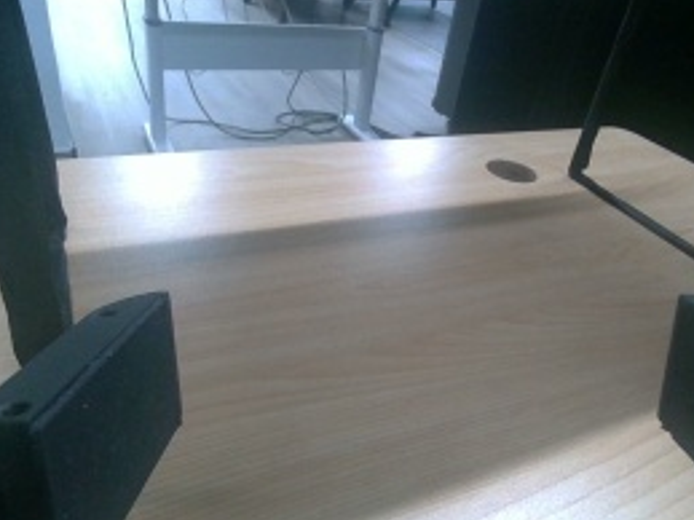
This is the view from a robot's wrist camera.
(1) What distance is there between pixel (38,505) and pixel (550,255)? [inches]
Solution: Best guess: 13.8 in.
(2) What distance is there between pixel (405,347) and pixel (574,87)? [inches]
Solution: Best guess: 50.4 in.
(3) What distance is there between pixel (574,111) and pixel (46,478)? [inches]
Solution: Best guess: 58.8 in.
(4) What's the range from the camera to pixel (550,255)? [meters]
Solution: About 0.369 m.
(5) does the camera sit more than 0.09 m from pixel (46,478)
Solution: no
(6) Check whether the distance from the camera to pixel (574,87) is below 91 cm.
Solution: no
